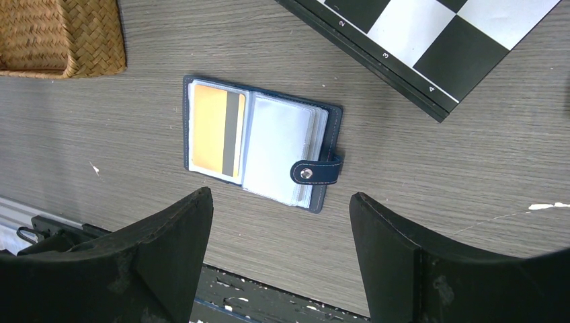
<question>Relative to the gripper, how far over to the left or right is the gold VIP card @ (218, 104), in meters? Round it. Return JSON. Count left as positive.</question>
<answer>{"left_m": 0.06}</answer>
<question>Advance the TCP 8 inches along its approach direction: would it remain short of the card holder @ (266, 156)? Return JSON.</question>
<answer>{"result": false}</answer>
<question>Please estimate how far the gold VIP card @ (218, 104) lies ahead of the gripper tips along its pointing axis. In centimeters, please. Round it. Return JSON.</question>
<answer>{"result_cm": 14}</answer>
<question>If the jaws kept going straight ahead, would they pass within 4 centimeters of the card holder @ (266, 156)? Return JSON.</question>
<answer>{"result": false}</answer>
